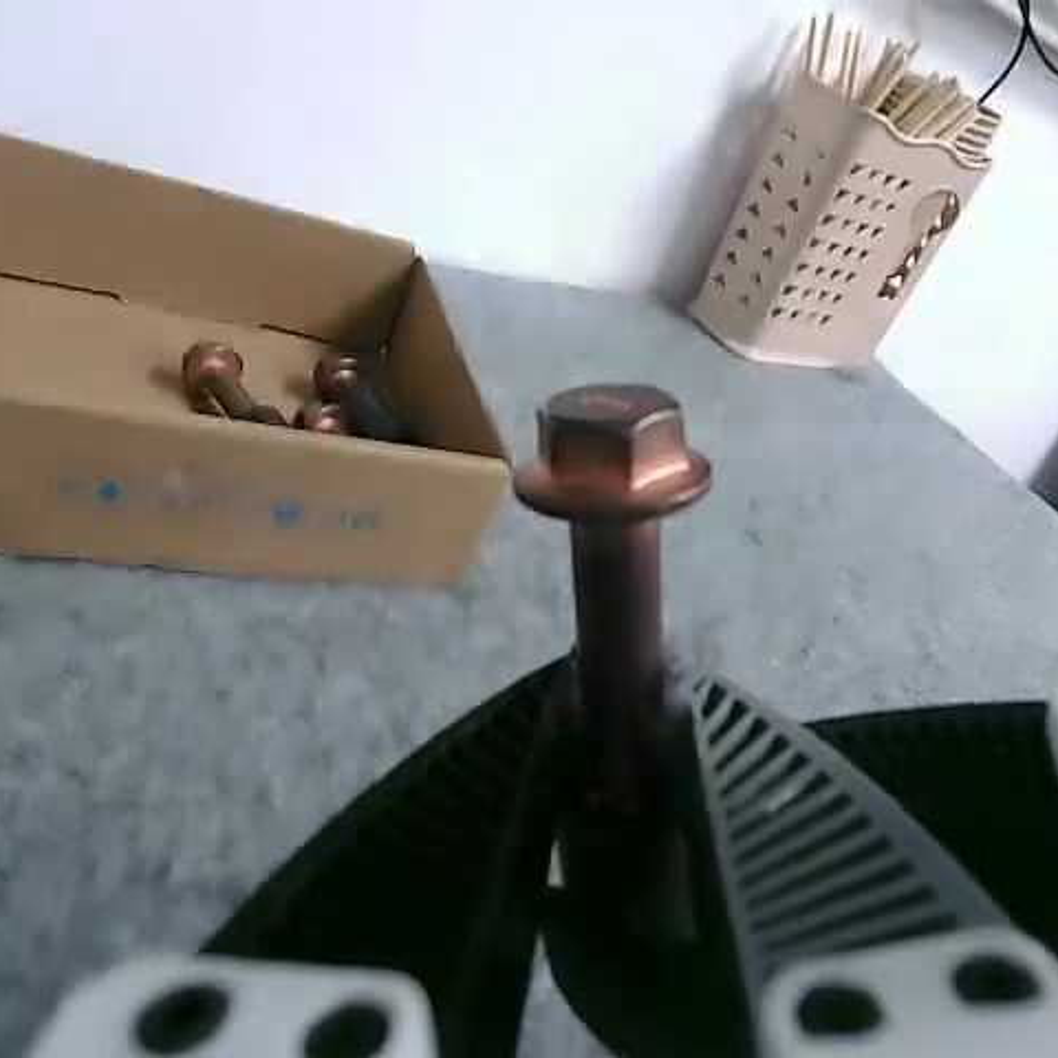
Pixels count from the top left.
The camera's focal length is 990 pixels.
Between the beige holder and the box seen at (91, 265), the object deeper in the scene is the beige holder.
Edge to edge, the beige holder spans 126 millimeters.
